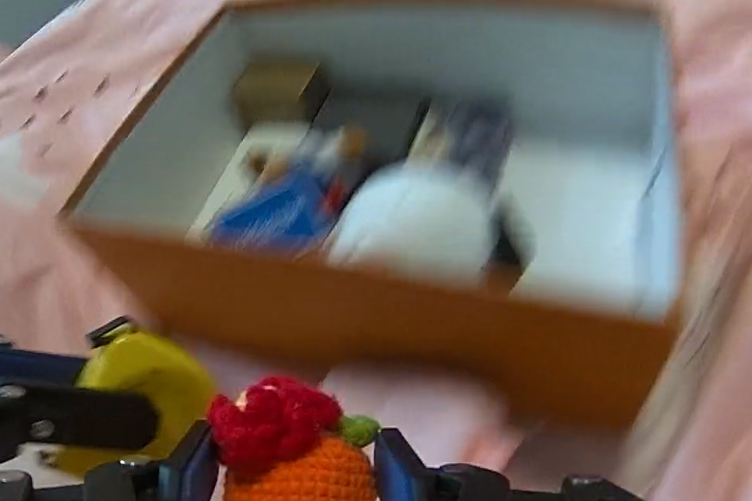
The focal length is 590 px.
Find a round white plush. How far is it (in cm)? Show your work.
Position in the image: (418, 217)
Opposite edges: (346, 206), (495, 229)
Apparent size = √((495 - 346)² + (229 - 206)²) = 151 px
Physical size ≈ 7.8 cm
Distance from the camera = focal length · physical size / apparent size = 590 · 7.8 / 151 = 30.5 cm
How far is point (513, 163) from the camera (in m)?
0.362
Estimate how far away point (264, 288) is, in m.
0.262
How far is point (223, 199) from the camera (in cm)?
39.1
